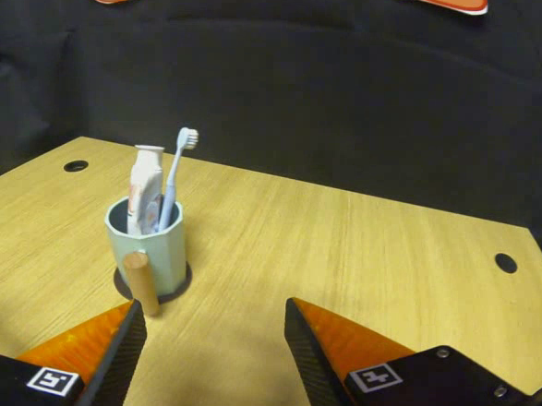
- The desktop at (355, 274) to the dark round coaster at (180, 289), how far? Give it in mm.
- ~206 mm.
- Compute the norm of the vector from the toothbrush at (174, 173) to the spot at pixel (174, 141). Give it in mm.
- ~325 mm.
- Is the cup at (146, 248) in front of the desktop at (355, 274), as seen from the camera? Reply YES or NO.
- YES.
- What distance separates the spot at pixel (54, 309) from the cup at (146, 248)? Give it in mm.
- ~146 mm.
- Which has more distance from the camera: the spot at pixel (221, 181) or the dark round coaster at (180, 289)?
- The spot at pixel (221, 181).
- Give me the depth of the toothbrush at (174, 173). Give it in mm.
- ~285 mm.
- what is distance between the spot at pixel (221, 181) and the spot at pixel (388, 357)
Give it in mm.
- ~459 mm.
